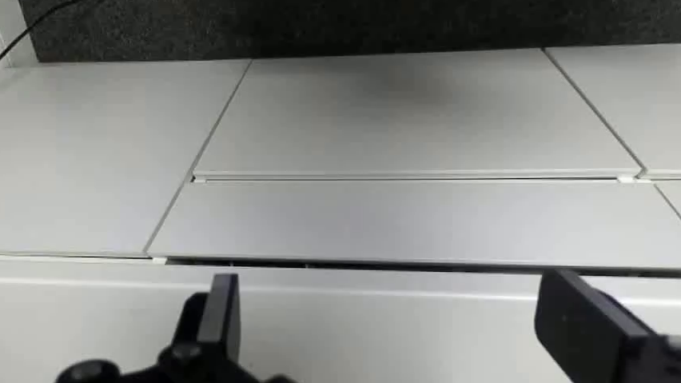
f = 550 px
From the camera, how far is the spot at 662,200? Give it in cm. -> 68.5 cm
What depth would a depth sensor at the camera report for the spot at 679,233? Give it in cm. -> 62.7 cm
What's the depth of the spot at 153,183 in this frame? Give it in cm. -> 75.9 cm
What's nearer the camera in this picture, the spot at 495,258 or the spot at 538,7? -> the spot at 495,258
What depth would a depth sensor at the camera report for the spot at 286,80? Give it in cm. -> 114.4 cm
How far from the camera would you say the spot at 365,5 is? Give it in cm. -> 125.9 cm
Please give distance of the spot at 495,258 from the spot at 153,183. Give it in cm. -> 46.7 cm
